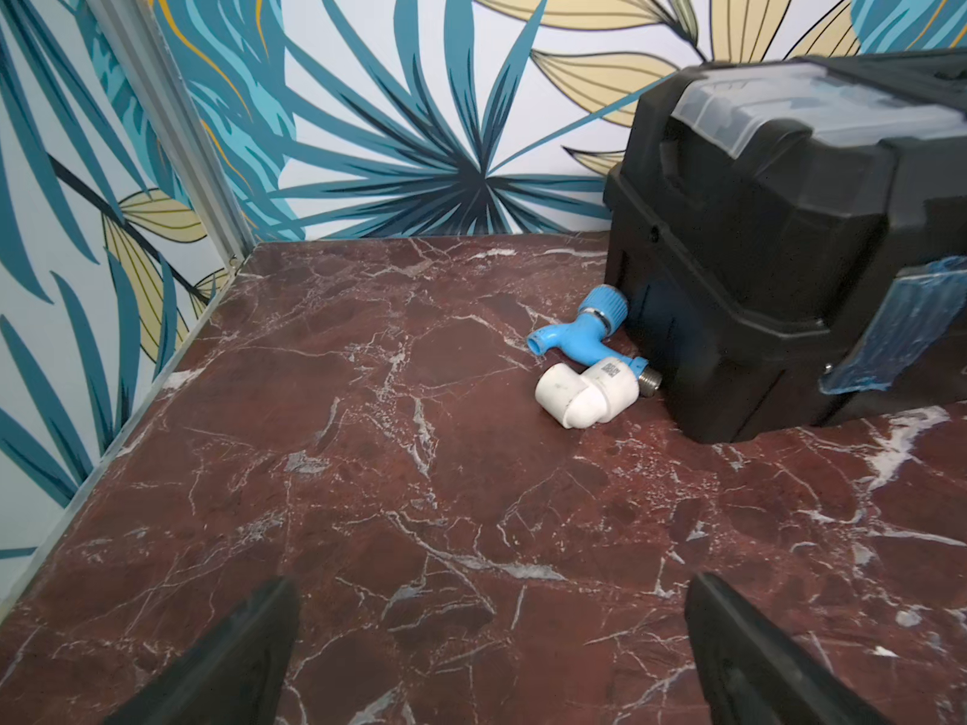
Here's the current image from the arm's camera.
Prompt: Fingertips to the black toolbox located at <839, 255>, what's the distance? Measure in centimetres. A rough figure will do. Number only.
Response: 20

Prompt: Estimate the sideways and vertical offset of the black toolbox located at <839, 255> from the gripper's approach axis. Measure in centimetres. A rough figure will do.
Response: right: 15, up: 5

